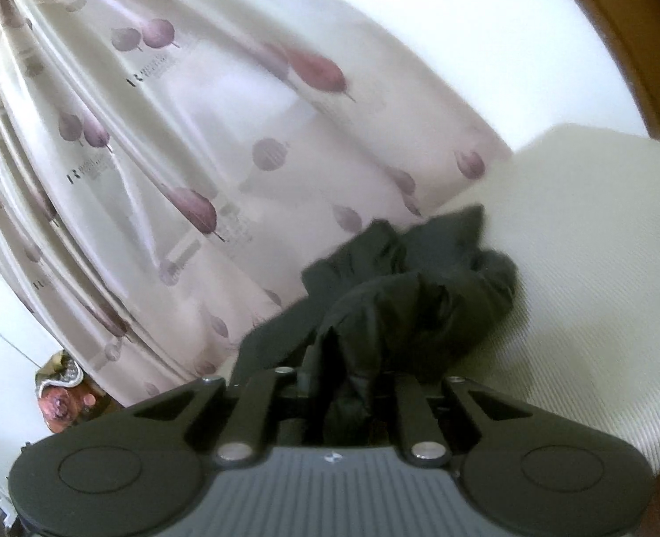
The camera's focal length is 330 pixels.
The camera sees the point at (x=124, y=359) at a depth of 1.113 m.
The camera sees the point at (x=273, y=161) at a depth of 0.716 m.
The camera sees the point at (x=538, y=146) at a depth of 0.537 m.
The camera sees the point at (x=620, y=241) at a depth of 0.228 m.
